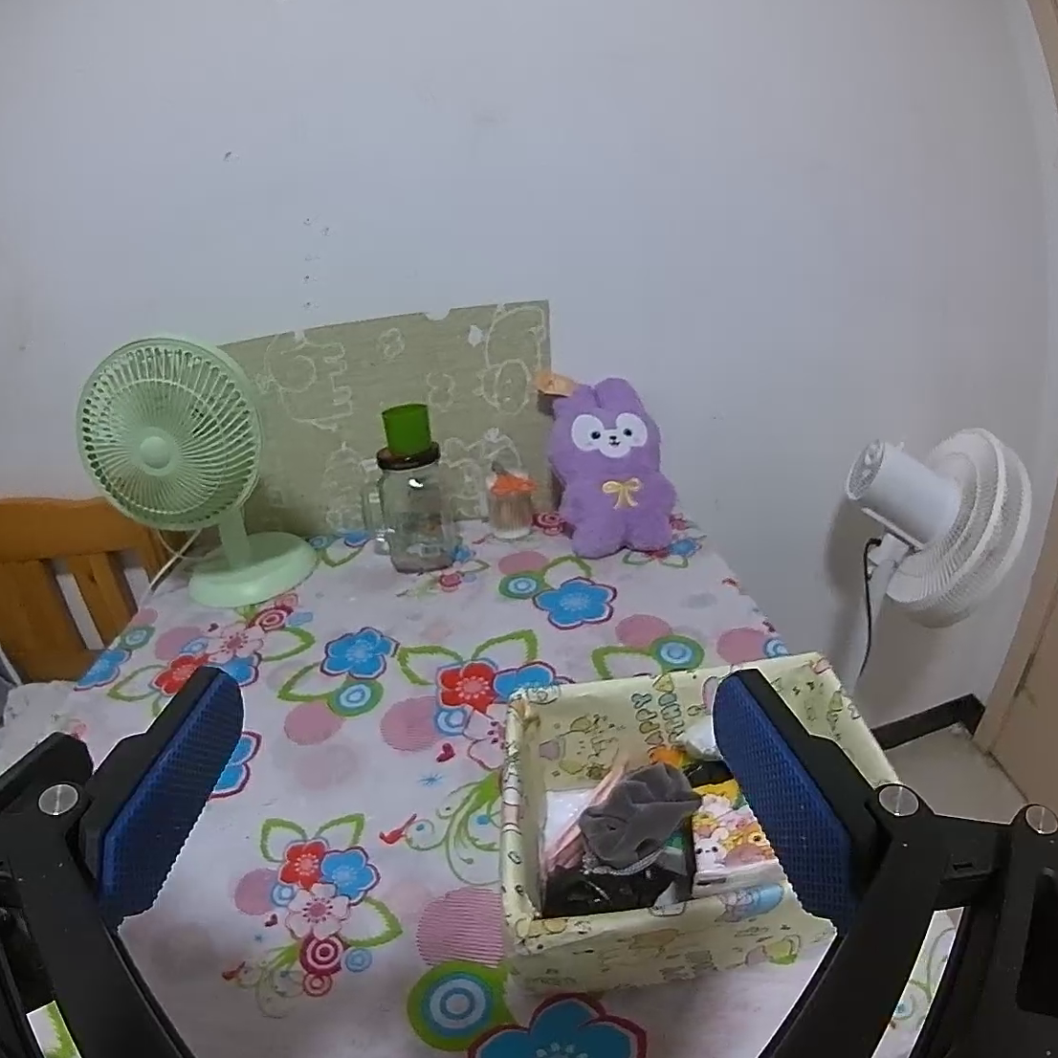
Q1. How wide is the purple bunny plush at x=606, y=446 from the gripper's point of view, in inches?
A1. 4.7 inches

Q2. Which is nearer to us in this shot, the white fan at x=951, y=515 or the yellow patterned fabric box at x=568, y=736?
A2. The yellow patterned fabric box

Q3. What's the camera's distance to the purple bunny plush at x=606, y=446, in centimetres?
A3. 66.5 centimetres

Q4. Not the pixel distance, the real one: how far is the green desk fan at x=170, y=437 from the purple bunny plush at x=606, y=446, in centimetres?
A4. 47.1 centimetres

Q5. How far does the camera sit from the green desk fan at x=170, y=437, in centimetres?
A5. 52.2 centimetres

